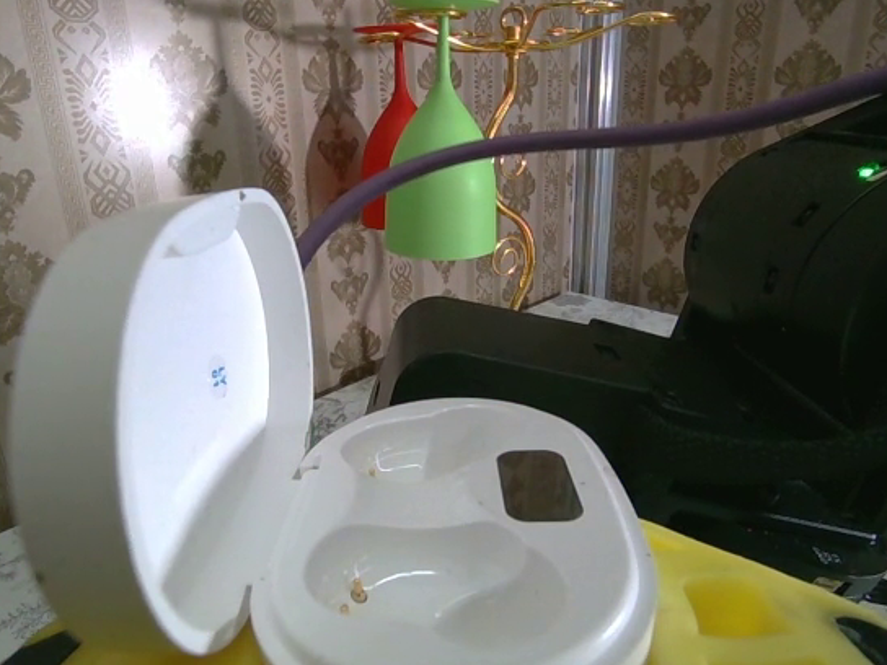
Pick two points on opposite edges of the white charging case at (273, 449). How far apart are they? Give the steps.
Actual span ≈ 5.6 cm
Edge pixels: (17, 365), (653, 573)
Span in pixels = √((653 - 17)² + (573 - 365)²) = 669 px
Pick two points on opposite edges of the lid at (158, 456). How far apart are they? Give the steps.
Actual span ≈ 3.7 cm
Edge pixels: (150, 647), (170, 203)
Span in pixels = √((170 - 150)² + (647 - 203)²) = 444 px
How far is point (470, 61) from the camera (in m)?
0.705
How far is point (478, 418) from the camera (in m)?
0.090
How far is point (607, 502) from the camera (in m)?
0.069
